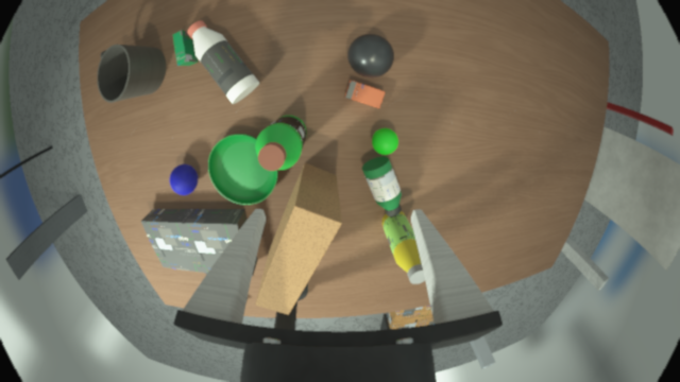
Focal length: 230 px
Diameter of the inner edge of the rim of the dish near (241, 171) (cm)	12 cm
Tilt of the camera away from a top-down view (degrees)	27°
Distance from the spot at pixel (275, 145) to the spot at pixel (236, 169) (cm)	18 cm
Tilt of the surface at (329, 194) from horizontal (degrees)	90°
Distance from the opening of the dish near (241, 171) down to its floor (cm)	2 cm
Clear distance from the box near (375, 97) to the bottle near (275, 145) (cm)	8 cm
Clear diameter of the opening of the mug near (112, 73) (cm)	9 cm
